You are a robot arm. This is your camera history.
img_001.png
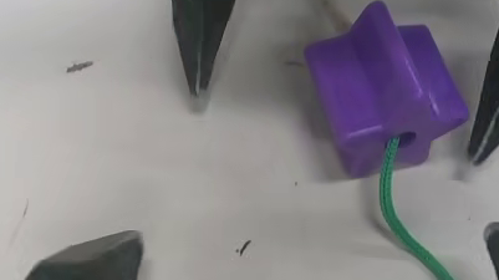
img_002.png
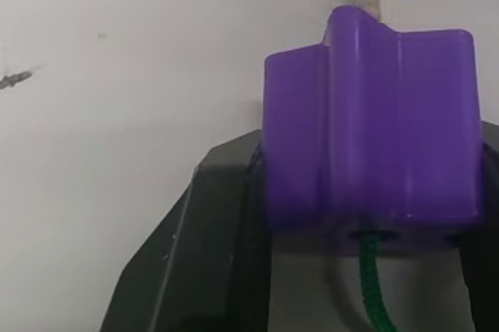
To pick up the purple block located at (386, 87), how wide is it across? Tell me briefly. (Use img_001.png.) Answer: Somewhere near 3.2 centimetres.
